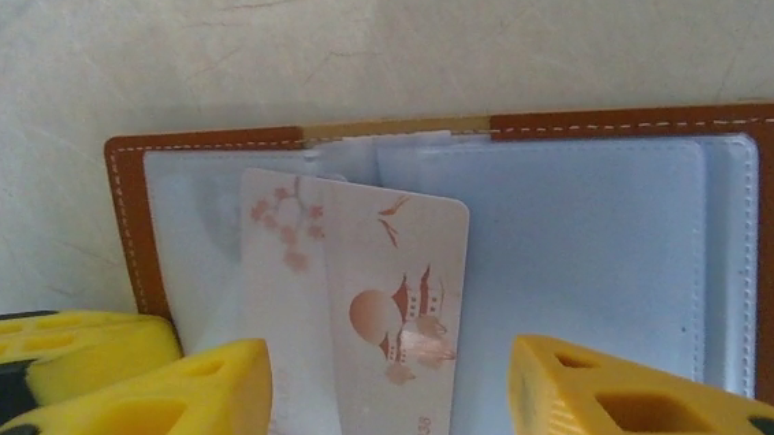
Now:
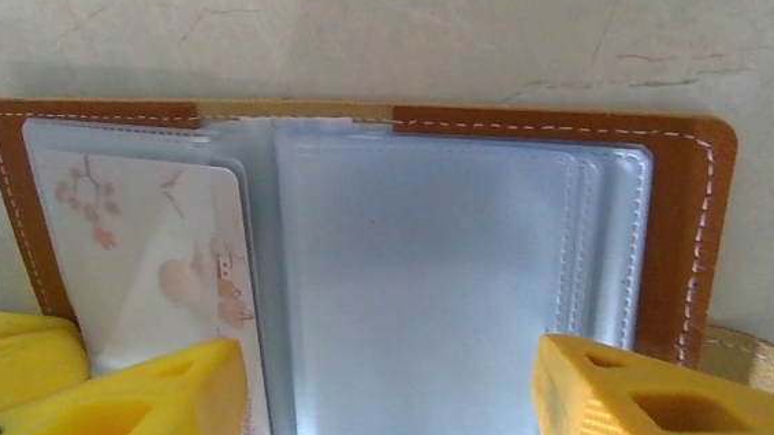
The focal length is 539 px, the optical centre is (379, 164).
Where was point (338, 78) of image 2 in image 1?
[457, 117]
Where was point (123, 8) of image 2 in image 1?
[254, 51]
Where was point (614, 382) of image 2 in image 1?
on the gripper
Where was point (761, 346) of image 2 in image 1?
out of view
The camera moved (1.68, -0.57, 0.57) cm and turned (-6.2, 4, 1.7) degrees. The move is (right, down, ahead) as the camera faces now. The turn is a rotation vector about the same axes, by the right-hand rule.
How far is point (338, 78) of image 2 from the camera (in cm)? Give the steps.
Same point in image 1: (457, 117)
Lens distortion: small
Corrected for the turn = (457, 117) rotated by (6.2, -4, -1.7) degrees = (417, 56)
Shift in x = 417 - 338 = 79 px
Pixels from centre = 417 - 379 = 38 px
Depth = (focal length × move right - pixels from centre × move ahead) / shift = (539 × 1.68 - 38 × 0.57) / 79 = (905.52 - 21.66) / 79 = 883.86 / 79 = 11.2 cm
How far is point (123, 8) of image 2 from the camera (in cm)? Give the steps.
Same point in image 1: (254, 51)
Lens distortion: small
Corrected for the turn = (254, 51) rotated by (6.2, -4, -1.7) degrees = (205, -10)
Shift in x = 205 - 123 = 82 px
Pixels from centre = 205 - 379 = -174 px
Depth = (focal length × move right - pixels from centre × move ahead) / shift = (539 × 1.68 - (-174) × 0.57) / 82 = (905.52 - (-99.18)) / 82 = 1004.7 / 82 = 12.3 cm
